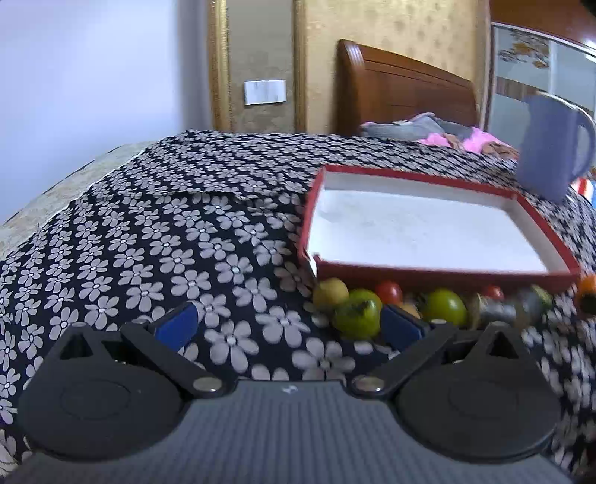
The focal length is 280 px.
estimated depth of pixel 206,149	564mm.
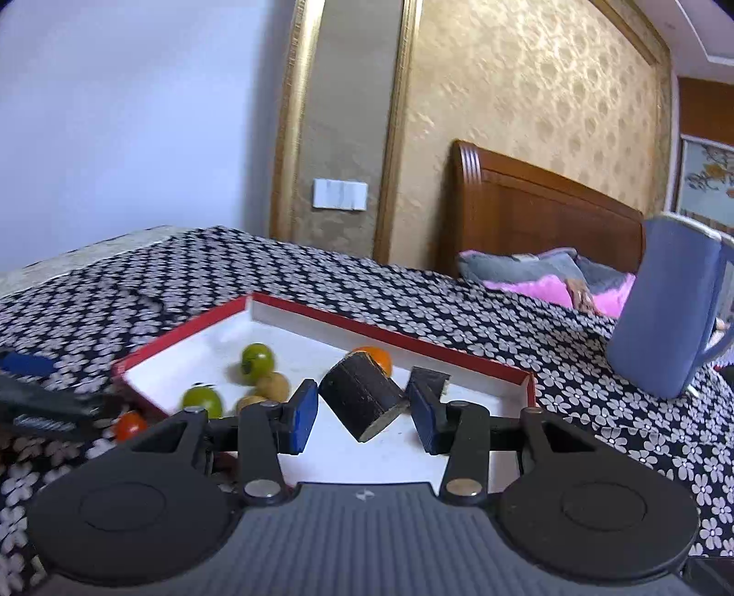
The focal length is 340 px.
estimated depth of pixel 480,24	982mm.
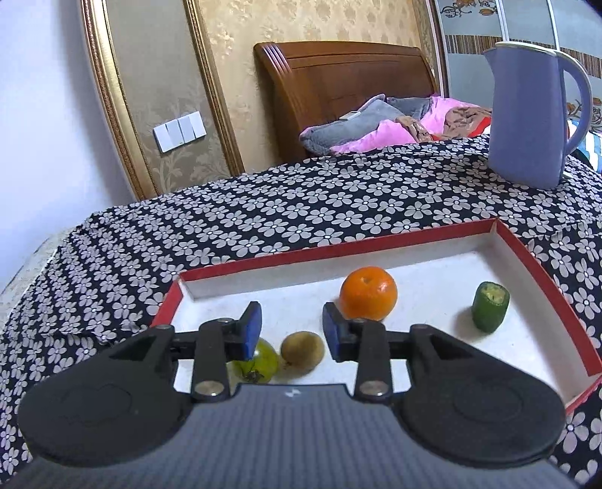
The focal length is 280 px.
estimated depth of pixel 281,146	1146mm.
